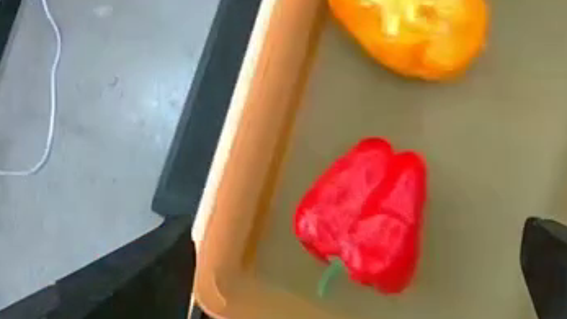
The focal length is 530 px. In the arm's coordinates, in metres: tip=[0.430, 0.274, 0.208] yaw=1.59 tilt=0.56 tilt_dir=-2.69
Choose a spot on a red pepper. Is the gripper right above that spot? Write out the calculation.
Red pepper: at (361, 216)
Spot straight below the gripper: (415, 233)
Gap right in the image ≈ -0.024 m
Gap up in the image ≈ 0.008 m
Image right, in the arm's axes = (cos(yaw), sin(yaw)) = (cos(1.59), sin(1.59)) = (-0.019, 1.000)
Image up, in the arm's axes = (-sin(yaw), cos(yaw)) = (-1.000, -0.019)
Move = gap right × image right + gap up × image up = -0.024 × (-0.019, 1.000) + 0.008 × (-1.000, -0.019) = (-0.008, -0.024) m
Target = tip + move = (0.430, 0.274) + (-0.008, -0.024) = (0.422, 0.250) m
Length of the move = √((-0.008)² + (-0.024)²) = 0.025 m
Lined up (within 0.02 m)? 0.025 ≥ 0.02, so no
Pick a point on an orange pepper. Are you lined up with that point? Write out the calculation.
Orange pepper: at (409, 4)
Spot straight below the gripper: (415, 233)
Gap right in the image ≈ 0.001 m
Gap up in the image ≈ 0.112 m
Image right, in the arm's axes = (cos(yaw), sin(yaw)) = (cos(1.59), sin(1.59)) = (-0.019, 1.000)
Image up, in the arm's axes = (-sin(yaw), cos(yaw)) = (-1.000, -0.019)
Move = gap right × image right + gap up × image up = 0.001 × (-0.019, 1.000) + 0.112 × (-1.000, -0.019) = (-0.112, -0.001) m
Target = tip + move = (0.430, 0.274) + (-0.112, -0.001) = (0.318, 0.273) m
Length of the move = √((-0.112)² + (-0.001)²) = 0.112 m
Lined up (within 0.02 m)? 0.112 ≥ 0.02, so no
